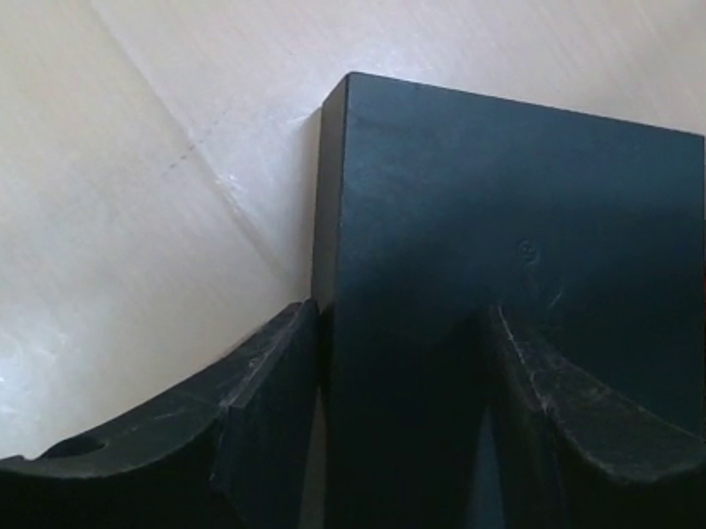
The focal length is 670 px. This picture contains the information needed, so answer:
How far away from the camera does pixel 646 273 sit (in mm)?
156

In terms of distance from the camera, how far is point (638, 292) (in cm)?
15.5

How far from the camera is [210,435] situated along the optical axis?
80 millimetres

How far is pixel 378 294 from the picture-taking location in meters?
0.139

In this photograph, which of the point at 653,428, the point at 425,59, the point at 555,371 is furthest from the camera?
the point at 425,59

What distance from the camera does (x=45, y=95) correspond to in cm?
14.9

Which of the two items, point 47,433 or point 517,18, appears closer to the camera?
point 47,433

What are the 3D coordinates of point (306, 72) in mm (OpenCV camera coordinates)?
(-11, -47, 165)

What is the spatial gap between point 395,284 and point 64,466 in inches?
3.30

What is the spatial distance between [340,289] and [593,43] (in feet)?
0.371

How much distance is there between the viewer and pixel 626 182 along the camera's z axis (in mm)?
156

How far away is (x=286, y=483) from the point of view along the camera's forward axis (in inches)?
4.44

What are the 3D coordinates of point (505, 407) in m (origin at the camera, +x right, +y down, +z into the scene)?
(0.026, 0.025, 0.113)

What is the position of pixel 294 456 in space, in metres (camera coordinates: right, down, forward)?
(-0.010, 0.033, 0.119)

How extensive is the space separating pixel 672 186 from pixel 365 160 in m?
0.079

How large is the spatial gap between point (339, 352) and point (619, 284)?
6.9 cm

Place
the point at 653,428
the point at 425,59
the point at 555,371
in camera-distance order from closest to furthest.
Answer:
the point at 653,428
the point at 555,371
the point at 425,59

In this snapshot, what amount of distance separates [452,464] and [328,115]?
0.082m

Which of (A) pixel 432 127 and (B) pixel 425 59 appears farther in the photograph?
(B) pixel 425 59

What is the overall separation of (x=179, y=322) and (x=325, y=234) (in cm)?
3.8

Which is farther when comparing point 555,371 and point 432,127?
point 432,127

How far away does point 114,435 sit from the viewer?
0.082m

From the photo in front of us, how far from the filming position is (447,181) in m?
0.144
